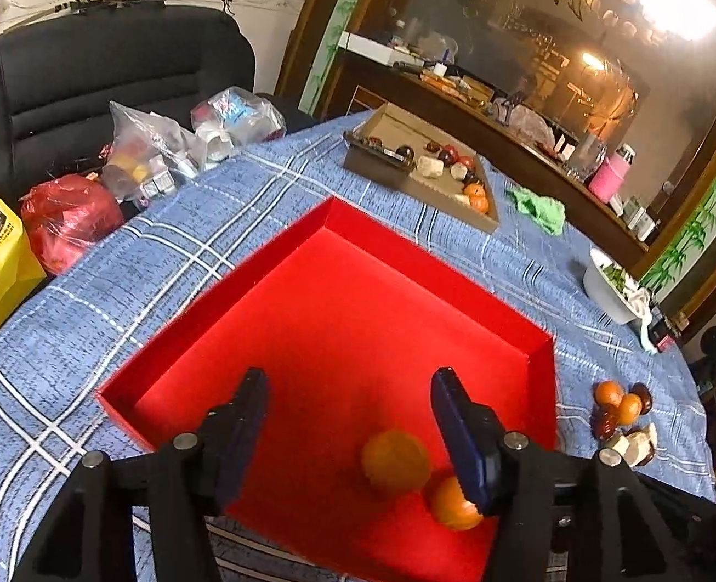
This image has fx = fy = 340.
Looking through the camera, pixel [546, 166] is about 787 millimetres away.
From the viewpoint of this photo, pixel [237, 129] is 769 millimetres away.
A string stretched from pixel [519, 141] to pixel [546, 166] would measure 102 millimetres.
